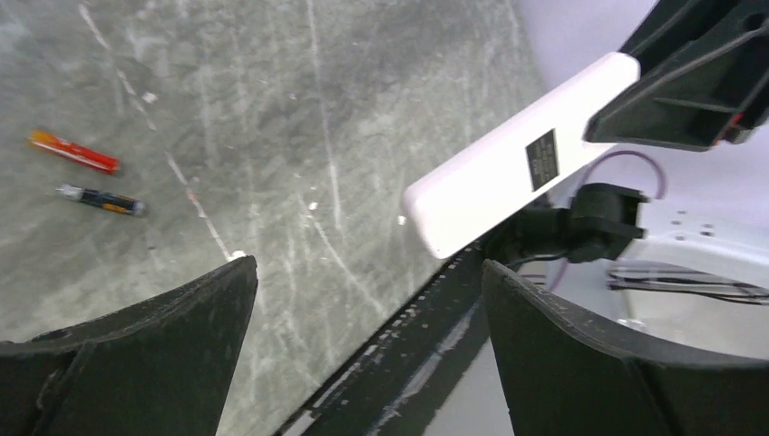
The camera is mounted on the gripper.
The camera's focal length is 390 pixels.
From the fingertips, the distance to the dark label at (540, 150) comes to 10 centimetres.
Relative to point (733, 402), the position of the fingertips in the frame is higher.
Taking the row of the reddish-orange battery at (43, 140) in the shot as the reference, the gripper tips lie below it.
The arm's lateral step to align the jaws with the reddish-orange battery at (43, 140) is 19 centimetres to the left.
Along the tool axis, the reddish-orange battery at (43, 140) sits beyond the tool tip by 9 centimetres.
